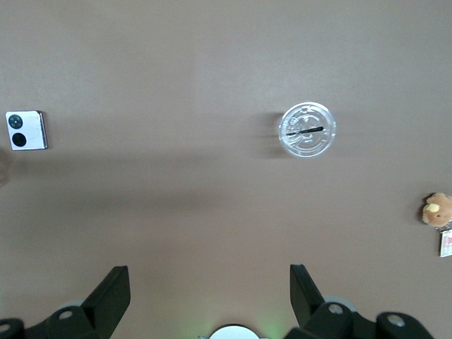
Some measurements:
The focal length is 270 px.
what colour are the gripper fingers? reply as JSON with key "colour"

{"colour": "black"}

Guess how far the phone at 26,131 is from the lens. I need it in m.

approx. 0.607 meters

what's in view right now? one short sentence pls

A phone, a clear round container with a dark stick-like mark, a small brown plush with a white tag, and two black gripper fingers with a white dome between them.

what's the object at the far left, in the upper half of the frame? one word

Phone

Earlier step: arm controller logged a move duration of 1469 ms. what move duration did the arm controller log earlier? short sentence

The logged move duration was 1469 ms.

